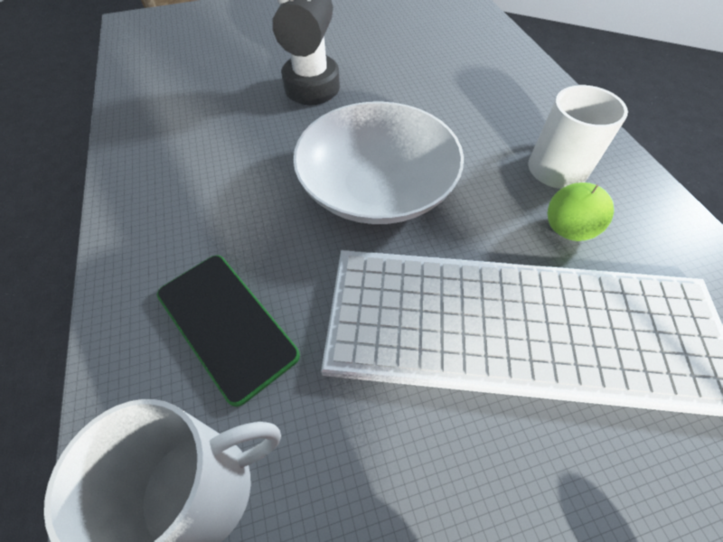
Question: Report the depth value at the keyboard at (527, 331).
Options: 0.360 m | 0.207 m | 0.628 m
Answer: 0.360 m

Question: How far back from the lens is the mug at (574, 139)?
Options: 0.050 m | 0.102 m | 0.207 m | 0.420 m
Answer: 0.420 m

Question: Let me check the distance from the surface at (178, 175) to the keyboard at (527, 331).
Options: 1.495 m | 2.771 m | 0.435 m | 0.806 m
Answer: 0.435 m

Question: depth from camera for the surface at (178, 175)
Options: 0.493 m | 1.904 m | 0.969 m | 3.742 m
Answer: 0.493 m

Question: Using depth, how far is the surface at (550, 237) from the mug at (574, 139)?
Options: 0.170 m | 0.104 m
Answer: 0.104 m

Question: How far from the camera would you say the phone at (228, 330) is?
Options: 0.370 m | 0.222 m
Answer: 0.370 m

